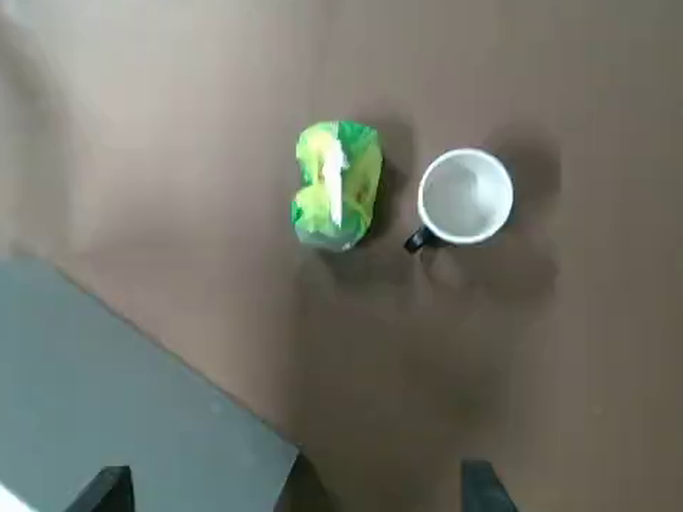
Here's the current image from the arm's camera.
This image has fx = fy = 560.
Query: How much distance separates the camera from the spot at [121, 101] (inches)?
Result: Its depth is about 26.9in.
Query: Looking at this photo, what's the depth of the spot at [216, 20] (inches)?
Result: Looks like 26.6in.
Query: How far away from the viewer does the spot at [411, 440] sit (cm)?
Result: Depth: 64.4cm.
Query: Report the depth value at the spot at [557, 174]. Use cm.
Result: It's 63.9cm away.
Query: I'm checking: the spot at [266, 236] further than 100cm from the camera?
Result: no
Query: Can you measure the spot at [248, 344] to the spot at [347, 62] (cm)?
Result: Straight line: 35.4cm.
